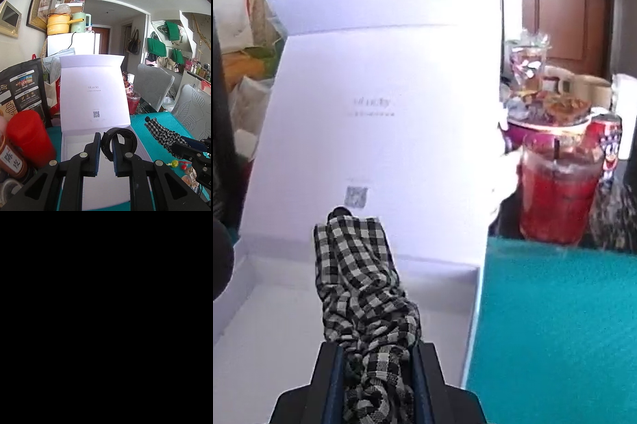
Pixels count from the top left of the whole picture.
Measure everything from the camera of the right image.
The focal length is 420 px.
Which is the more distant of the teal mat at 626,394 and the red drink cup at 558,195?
the red drink cup
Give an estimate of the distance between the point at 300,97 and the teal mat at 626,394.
0.388 meters
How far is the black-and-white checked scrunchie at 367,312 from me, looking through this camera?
0.125 meters
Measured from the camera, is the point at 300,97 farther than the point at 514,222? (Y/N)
N
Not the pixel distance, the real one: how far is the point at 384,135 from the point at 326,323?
0.253 meters
